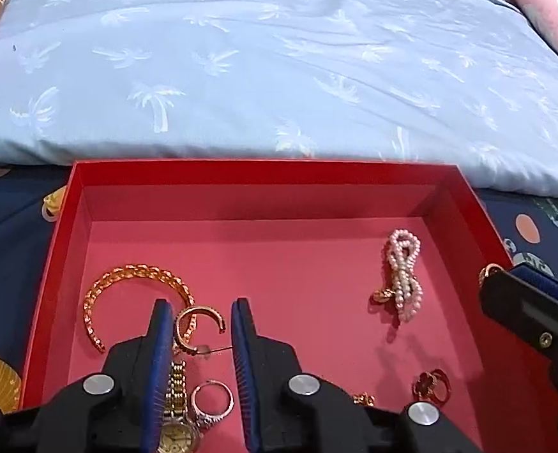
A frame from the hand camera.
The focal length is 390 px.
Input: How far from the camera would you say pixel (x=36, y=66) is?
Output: approximately 25.9 cm
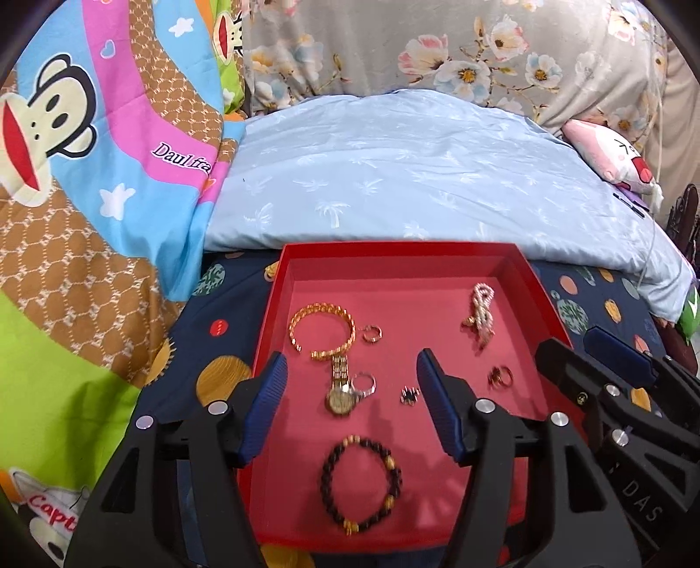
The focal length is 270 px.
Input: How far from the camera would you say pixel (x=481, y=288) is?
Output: approximately 25.8 cm
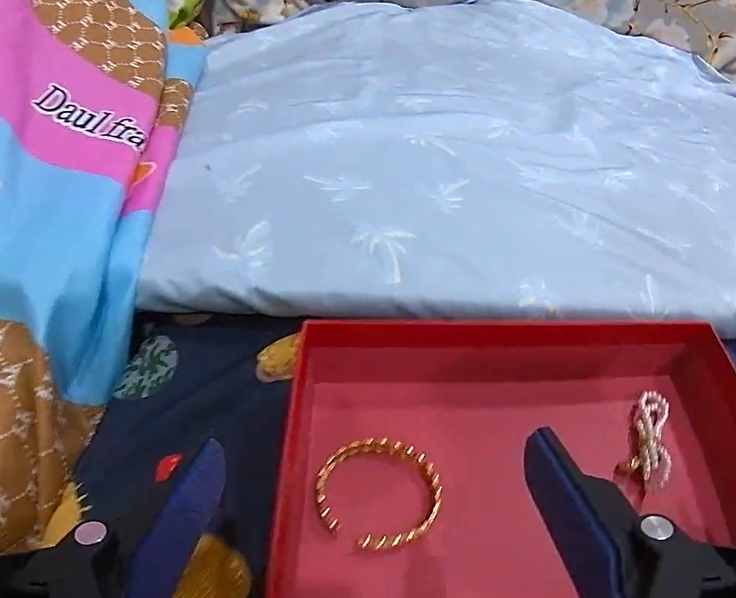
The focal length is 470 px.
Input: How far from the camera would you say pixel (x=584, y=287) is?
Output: approximately 26.8 cm
